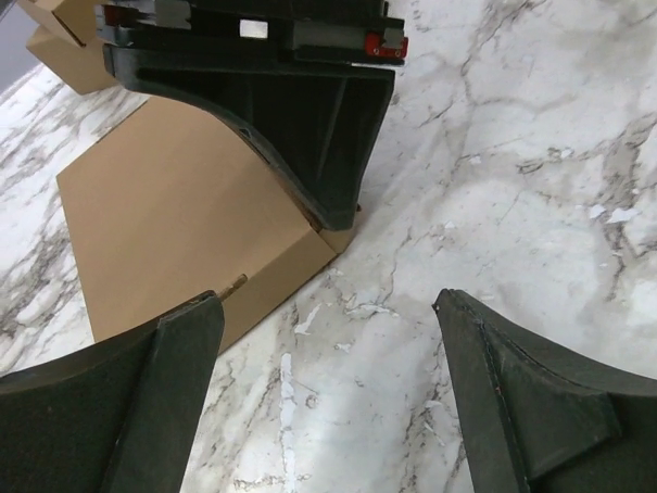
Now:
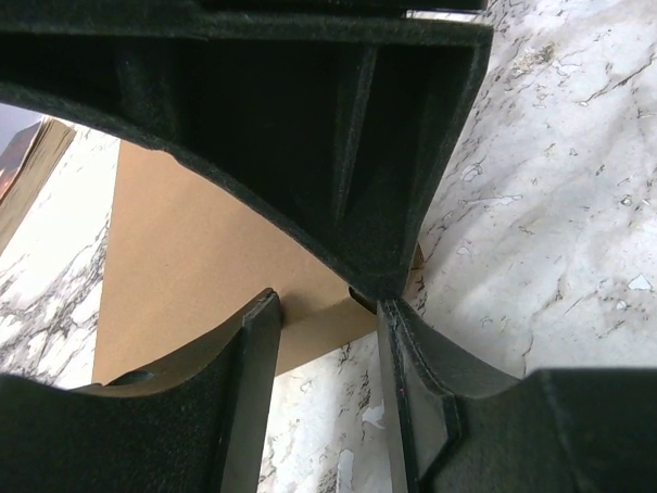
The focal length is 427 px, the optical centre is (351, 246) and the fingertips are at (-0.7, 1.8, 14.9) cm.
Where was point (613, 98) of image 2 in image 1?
[432, 125]
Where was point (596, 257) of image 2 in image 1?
[427, 214]
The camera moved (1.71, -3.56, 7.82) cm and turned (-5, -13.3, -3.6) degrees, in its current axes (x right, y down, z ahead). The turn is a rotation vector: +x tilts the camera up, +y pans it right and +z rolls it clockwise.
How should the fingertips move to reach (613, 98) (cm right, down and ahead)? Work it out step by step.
Match in image 1: (432, 125)
Lens distortion: small
With the camera's turn undone = (432, 125) rotated by (5, 13.3, 3.6) degrees = (556, 81)
Parallax in x = 556 - 613 = -57 px
Pixels from centre = 556 - 351 = 205 px
Depth = (focal length × move right - pixels from centre × move ahead) / parallax = (427 × 1.71 - 205 × 7.82) / (-57) = (730.17 - 1603.1) / (-57) = -872.93 / (-57) = 15.3 cm
Right of the camera = (x - centre x) × depth / focal length = (613 - 351) × 15.3 / 427 = 9.4 cm
Down from the camera = (y - centre y) × depth / focal length = (98 - 246) × 15.3 / 427 = -5.3 cm
From the fingertips = (right, down, depth) - fingertips = (9.4, -5.3, 15.3) - (-0.7, 1.8, 14.9) = (10.1, -7.1, 0.4) cm
Between the fingers? no
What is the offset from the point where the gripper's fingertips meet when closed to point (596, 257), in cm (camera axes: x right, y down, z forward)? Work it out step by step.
Match in image 1: (427, 214)
Lens distortion: small
With the camera's turn undone = (427, 214) rotated by (5, 13.3, 3.6) degrees = (540, 181)
Parallax in y = 181 - 257 = -76 px
Pixels from centre = 181 - 246 = -65 px
Depth = (focal length × move down - pixels from centre × move ahead) / parallax = (427 × (-3.56) - (-65) × 7.82) / (-76) = (-1520.12 - (-508.3)) / (-76) = -1011.82 / (-76) = 13.3 cm
Right of the camera = (x - centre x) × depth / focal length = (596 - 351) × 13.3 / 427 = 7.6 cm
Down from the camera = (y - centre y) × depth / focal length = (257 - 246) × 13.3 / 427 = 0.3 cm
From the fingertips = (right, down, depth) - fingertips = (7.6, 0.3, 13.3) - (-0.7, 1.8, 14.9) = (8.3, -1.5, -1.6) cm
Between the fingers? no
